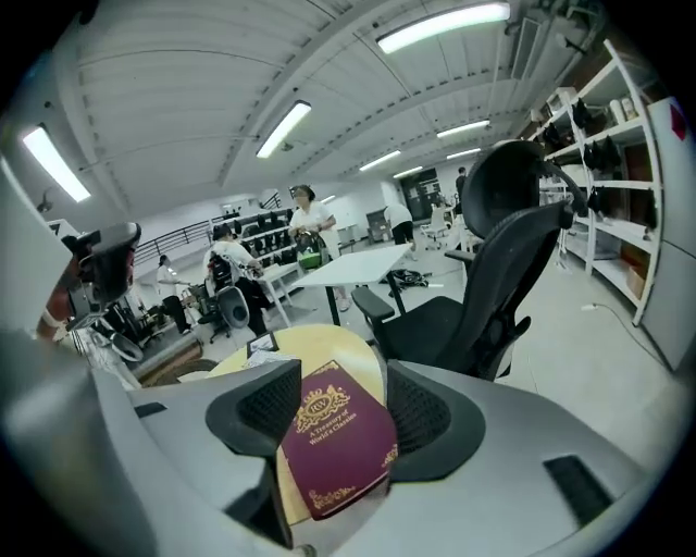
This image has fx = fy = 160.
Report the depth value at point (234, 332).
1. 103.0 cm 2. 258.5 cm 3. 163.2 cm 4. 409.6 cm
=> 2
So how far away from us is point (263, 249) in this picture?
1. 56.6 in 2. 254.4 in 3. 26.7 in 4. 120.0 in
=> 4
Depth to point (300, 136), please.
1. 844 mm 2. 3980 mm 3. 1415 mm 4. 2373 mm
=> 4
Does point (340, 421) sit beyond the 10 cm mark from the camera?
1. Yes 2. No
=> 1
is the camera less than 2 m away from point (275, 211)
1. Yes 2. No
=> 2
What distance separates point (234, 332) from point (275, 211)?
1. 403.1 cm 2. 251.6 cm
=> 2
